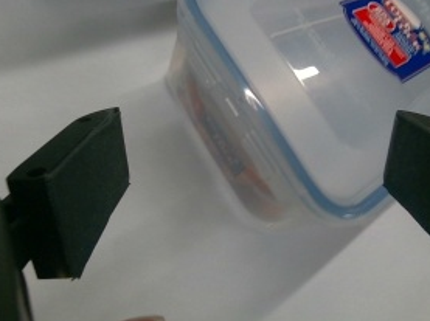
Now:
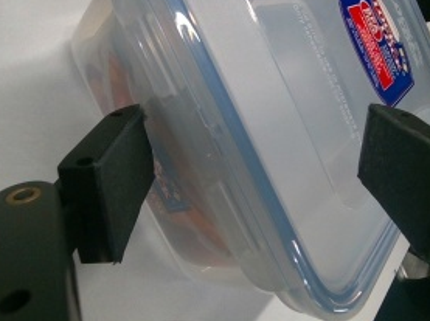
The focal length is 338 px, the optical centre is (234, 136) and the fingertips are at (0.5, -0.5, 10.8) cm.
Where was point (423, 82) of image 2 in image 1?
out of view
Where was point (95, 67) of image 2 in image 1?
[180, 87]
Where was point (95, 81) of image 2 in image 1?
[182, 96]
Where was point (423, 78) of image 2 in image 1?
out of view
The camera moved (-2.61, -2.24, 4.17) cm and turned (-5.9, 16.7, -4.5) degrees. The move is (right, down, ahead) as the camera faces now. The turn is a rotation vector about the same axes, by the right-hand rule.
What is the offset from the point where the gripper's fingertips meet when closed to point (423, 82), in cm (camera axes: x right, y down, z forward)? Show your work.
Same point in image 1: out of view, so can't triangulate
Estimated depth ≈ 17.3 cm
Right of the camera = (x - centre x) · depth / focal length = (423 - 234) · 17.3 / 338 = 9.7 cm
Down from the camera = (y - centre y) · depth / focal length = (82 - 136) · 17.3 / 338 = -2.8 cm
From the fingertips = (right, down, depth) - fingertips = (9.7, -2.8, 17.3) - (0.5, -0.5, 10.8) = (9.2, -2.3, 6.5) cm
Between the fingers? no
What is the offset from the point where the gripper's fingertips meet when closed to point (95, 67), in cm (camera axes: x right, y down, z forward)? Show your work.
Same point in image 1: (180, 87)
Lens distortion: small
Corrected for the turn = (180, 87) rotated by (5.9, -16.7, 4.5) degrees = (74, 35)
Disparity in y = 35 - 67 = -32 px
Pixels from centre = 35 - 136 = -101 px
Depth = (focal length · move down - pixels from centre · move ahead) / disparity = (338 · (-2.24) - (-101) · 4.17) / (-32) = (-757.12 - (-421.17)) / (-32) = -335.95 / (-32) = 10.5 cm
Right of the camera = (x - centre x) · depth / focal length = (95 - 234) · 10.5 / 338 = -4.3 cm
Down from the camera = (y - centre y) · depth / focal length = (67 - 136) · 10.5 / 338 = -2.1 cm
From the fingertips = (right, down, depth) - fingertips = (-4.3, -2.1, 10.5) - (0.5, -0.5, 10.8) = (-4.8, -1.6, -0.3) cm
Between the fingers? maybe
